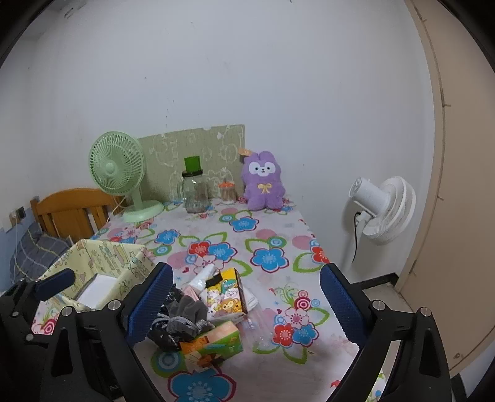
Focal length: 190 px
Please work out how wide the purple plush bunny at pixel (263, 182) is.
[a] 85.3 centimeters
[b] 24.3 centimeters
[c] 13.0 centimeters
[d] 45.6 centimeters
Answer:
c
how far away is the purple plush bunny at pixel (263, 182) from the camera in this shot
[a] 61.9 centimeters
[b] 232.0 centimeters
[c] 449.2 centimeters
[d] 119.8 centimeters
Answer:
a
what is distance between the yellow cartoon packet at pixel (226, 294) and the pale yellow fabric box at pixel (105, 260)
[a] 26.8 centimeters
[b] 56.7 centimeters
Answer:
a
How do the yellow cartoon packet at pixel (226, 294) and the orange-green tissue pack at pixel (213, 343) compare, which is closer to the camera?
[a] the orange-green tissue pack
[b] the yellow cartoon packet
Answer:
a
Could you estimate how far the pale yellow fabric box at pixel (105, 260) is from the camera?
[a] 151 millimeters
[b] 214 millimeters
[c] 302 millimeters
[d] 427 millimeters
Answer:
c
